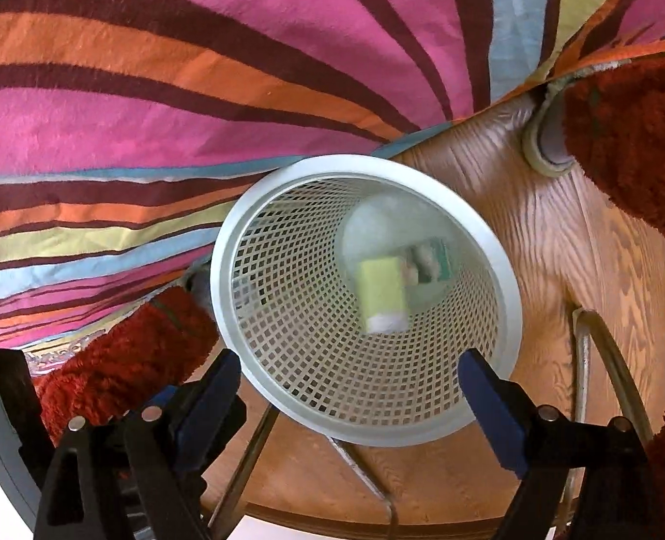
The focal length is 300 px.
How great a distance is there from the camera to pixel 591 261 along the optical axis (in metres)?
0.30

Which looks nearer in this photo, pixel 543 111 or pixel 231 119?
pixel 231 119

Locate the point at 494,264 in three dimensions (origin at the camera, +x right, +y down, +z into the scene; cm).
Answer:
(9.7, -0.3, 15.9)

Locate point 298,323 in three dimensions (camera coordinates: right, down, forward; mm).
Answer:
(-39, 61, 334)

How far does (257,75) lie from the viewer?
8.1cm

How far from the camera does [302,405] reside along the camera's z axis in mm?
269

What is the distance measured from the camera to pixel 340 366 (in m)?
0.32

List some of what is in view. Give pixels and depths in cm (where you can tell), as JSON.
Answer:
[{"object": "pink-and-teal packet", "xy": [428, 260]}, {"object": "white mesh waste basket", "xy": [370, 428]}, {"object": "lime-green carton", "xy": [382, 293], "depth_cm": 34.6}]

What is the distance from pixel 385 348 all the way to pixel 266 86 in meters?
0.31

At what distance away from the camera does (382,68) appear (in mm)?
102

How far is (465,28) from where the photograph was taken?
80 mm

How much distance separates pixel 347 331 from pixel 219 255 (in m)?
0.20

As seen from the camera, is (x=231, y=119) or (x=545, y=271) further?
(x=545, y=271)

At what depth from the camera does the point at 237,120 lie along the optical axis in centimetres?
10.2

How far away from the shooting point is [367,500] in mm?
644

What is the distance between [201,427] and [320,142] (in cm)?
15.7

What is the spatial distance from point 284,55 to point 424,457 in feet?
2.21

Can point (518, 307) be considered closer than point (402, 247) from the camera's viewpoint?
Yes
